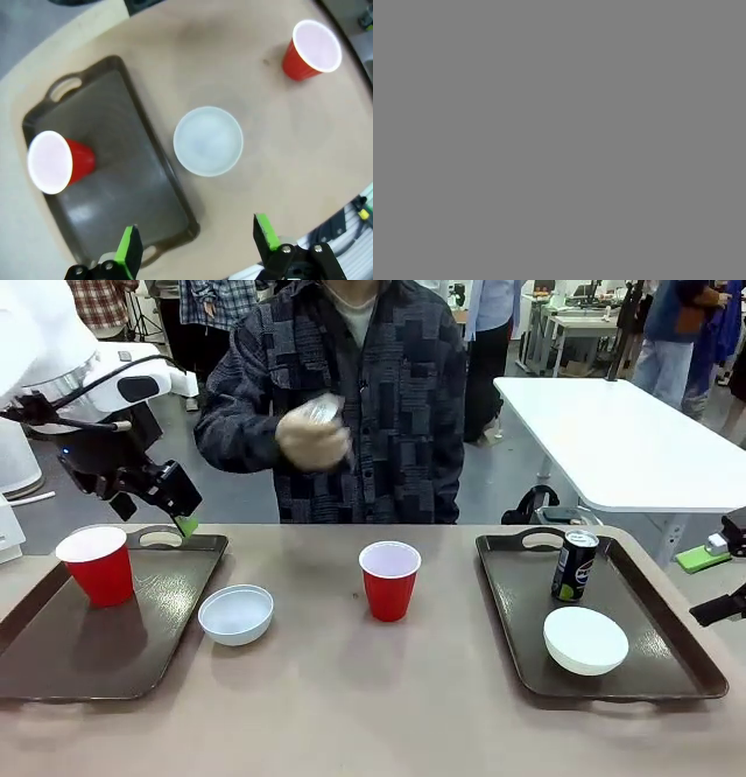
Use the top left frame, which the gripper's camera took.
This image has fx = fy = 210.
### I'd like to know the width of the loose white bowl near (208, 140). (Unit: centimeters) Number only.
11.3

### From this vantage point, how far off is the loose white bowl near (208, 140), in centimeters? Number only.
38.4

